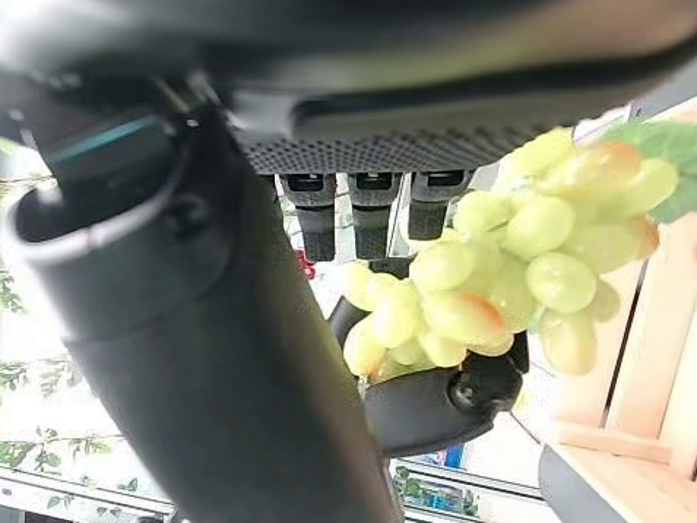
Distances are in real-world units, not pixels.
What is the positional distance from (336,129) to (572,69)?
1.15 inches

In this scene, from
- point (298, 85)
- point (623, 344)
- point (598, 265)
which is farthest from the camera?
point (623, 344)

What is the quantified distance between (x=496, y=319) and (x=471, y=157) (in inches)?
3.74

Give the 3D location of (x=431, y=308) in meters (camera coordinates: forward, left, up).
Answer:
(0.165, -0.031, -0.017)

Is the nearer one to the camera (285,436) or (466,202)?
(285,436)

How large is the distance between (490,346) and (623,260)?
0.181 ft

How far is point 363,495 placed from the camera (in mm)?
78

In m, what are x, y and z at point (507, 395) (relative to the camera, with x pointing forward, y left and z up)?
(0.173, -0.062, -0.052)

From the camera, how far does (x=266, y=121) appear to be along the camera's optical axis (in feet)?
0.201

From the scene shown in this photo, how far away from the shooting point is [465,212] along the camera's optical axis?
17.7 cm

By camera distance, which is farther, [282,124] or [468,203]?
[468,203]

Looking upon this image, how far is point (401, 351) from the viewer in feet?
0.596

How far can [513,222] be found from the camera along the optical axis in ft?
0.546

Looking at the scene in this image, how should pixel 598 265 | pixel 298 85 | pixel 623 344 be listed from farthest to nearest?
pixel 623 344 → pixel 598 265 → pixel 298 85

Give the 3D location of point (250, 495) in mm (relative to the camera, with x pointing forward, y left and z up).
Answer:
(66, 15, -37)

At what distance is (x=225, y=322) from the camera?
0.056 meters

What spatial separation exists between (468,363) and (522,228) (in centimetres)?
5.5

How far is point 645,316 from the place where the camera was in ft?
1.704

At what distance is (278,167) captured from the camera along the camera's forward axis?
87 millimetres

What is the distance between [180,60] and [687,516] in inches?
22.05

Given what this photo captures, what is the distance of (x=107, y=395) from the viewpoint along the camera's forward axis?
0.057 meters

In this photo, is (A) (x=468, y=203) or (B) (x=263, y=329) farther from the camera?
(A) (x=468, y=203)

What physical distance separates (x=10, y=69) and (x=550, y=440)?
0.568m
